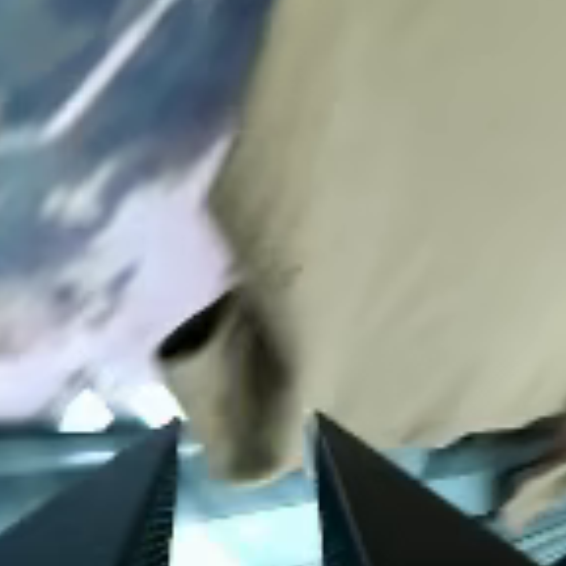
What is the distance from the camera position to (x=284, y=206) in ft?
0.889

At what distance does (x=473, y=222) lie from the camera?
34.7 cm

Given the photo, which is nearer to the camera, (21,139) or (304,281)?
(21,139)

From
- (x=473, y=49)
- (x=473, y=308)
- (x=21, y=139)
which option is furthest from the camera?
(x=473, y=308)

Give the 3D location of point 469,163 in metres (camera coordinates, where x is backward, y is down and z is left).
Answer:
(-0.322, -0.040, -0.063)

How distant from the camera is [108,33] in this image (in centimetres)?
19.9

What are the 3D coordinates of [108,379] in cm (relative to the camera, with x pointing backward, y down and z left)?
(-27.5, 2.8, 5.1)

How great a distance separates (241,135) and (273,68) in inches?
0.75

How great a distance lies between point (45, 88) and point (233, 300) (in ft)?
0.354

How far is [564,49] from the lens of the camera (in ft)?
1.034

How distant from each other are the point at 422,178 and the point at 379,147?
0.101 ft

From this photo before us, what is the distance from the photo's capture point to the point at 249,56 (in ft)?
0.751

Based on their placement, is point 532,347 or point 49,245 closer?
point 49,245

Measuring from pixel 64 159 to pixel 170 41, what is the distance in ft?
0.117

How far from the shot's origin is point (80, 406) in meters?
0.274

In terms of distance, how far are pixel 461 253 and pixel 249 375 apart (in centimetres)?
9.9

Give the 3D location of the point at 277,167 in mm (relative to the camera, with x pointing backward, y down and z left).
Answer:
(-259, -32, 2)

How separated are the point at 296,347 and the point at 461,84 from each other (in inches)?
3.88

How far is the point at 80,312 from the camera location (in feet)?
0.816

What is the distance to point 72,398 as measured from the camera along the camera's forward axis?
0.269 metres

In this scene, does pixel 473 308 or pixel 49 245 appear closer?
pixel 49 245

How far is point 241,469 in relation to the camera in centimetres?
32.7

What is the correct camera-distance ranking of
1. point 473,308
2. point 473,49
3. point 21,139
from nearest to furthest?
point 21,139, point 473,49, point 473,308
